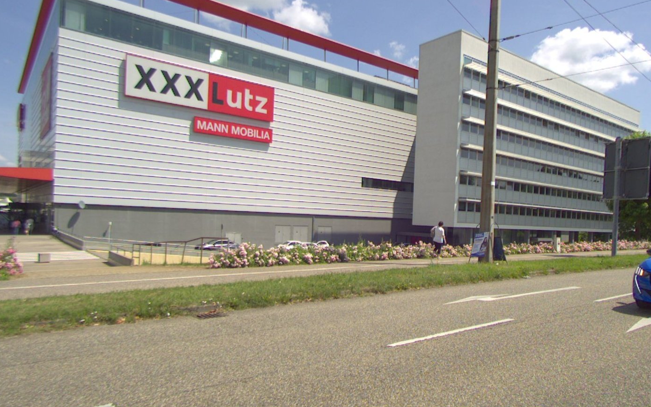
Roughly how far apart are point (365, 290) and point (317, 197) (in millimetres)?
57099

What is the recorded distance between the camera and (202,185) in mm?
57545

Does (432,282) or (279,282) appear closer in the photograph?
(279,282)

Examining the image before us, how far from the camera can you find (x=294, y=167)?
213 ft

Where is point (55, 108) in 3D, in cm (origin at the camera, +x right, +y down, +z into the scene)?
(-2701, -911, 4902)

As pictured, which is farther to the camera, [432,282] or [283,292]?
[432,282]

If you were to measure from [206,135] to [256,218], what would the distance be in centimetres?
1204

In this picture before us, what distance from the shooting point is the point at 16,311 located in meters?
6.85

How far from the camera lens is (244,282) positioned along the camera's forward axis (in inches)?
393

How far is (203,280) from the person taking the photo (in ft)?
33.2

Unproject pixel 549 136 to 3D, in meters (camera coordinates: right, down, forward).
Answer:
(34.16, -9.86, 69.29)

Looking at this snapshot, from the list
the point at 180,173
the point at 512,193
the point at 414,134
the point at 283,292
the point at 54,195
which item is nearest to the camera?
the point at 283,292

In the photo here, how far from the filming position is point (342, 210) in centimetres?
6968

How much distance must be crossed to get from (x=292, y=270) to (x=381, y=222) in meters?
62.1

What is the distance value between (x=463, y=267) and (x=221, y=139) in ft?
161

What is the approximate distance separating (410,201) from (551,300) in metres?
69.6

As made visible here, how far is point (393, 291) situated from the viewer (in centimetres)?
1040

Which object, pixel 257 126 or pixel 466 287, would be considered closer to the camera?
pixel 466 287

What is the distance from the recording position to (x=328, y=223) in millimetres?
68473

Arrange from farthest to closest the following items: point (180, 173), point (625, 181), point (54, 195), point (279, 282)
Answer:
point (180, 173) → point (54, 195) → point (625, 181) → point (279, 282)

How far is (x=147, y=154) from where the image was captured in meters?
54.0

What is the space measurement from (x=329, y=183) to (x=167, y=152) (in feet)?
75.4

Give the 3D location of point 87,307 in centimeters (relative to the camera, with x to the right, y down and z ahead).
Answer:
(-358, 151, 722)
